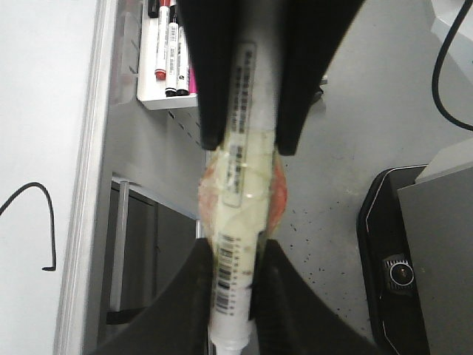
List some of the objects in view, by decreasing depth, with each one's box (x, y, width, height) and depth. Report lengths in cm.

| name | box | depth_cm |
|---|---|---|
| red marker | [154, 0, 16, 80] | 49.0 |
| black marker | [166, 5, 13, 92] | 47.7 |

